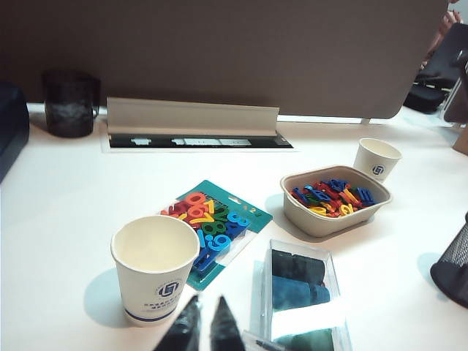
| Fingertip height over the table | 0.216 m |
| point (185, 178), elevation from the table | 0.000 m |
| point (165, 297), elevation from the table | 0.047 m |
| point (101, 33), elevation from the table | 0.159 m |
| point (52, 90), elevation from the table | 0.078 m |
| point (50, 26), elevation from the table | 0.161 m |
